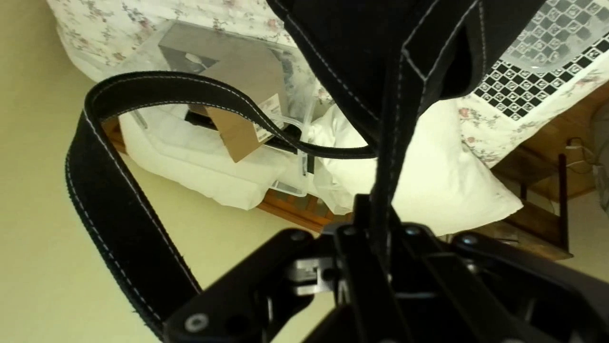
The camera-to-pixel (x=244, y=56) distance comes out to 0.924 m.
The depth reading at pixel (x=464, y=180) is 0.894 m.
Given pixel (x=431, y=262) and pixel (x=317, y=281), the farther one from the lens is pixel (x=317, y=281).
